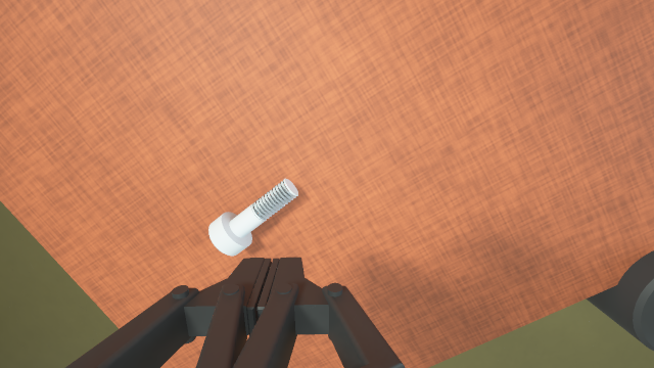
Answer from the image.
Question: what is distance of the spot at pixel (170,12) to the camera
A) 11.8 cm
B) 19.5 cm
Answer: B) 19.5 cm

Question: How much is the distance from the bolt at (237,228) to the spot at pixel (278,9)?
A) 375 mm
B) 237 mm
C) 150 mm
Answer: C) 150 mm

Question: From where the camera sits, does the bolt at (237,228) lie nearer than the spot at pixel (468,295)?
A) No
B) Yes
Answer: B) Yes

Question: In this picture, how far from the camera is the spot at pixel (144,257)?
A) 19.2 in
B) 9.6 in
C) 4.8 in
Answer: B) 9.6 in

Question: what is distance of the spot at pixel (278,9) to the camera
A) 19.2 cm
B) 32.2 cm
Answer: A) 19.2 cm

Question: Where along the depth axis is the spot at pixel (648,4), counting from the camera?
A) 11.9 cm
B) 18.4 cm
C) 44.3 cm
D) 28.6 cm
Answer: B) 18.4 cm

